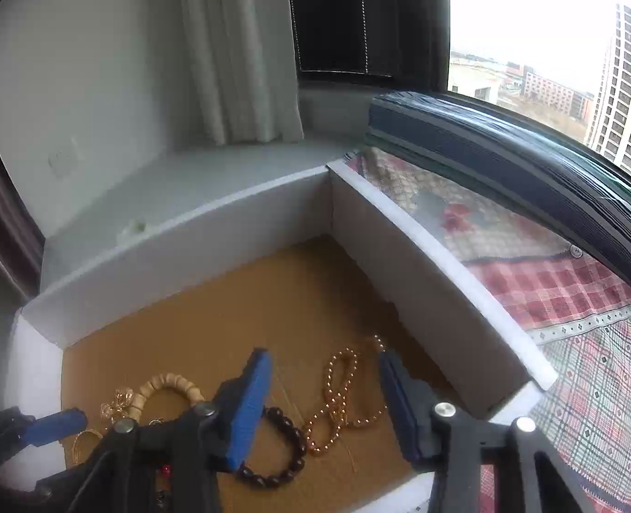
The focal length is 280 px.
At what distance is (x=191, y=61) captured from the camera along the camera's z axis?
56.9cm

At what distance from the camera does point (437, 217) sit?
1.257 ft

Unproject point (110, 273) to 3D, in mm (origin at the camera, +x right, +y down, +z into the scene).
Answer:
(-240, 15, 268)

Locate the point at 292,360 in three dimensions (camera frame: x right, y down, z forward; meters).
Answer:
(-0.023, 0.099, 0.260)

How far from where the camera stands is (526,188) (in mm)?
360

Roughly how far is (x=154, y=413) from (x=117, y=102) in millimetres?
794

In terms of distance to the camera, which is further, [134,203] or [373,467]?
[134,203]

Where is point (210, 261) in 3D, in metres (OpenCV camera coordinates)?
(-0.127, 0.004, 0.327)

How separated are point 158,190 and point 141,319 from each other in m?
0.40

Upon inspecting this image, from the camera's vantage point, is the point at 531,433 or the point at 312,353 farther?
the point at 312,353

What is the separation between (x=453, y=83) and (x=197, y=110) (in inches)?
28.72

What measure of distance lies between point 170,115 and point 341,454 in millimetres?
916

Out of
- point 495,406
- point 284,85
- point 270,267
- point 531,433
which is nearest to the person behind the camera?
point 531,433

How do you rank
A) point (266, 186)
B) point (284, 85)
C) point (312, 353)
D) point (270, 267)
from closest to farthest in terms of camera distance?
1. point (312, 353)
2. point (266, 186)
3. point (270, 267)
4. point (284, 85)

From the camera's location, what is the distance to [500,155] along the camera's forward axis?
0.37 meters

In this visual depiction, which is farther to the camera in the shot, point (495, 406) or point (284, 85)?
point (284, 85)

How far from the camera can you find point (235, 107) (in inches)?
24.94

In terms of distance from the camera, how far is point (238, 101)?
617 mm

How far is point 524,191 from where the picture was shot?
36.3cm

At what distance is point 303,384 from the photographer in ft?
0.79

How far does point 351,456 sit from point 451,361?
0.387 ft

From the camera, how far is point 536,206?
0.36 m

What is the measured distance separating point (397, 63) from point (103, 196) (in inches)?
34.58
